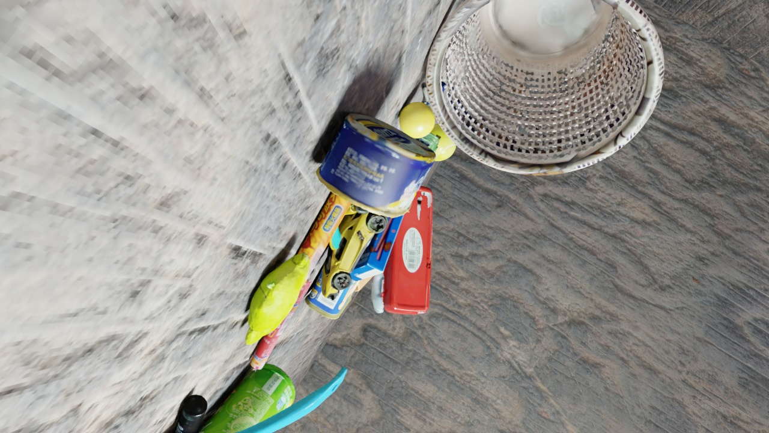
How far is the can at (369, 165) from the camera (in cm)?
42.8
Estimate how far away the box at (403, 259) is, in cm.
86.2
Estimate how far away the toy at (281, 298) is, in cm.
49.4
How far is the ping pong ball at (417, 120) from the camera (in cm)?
61.7
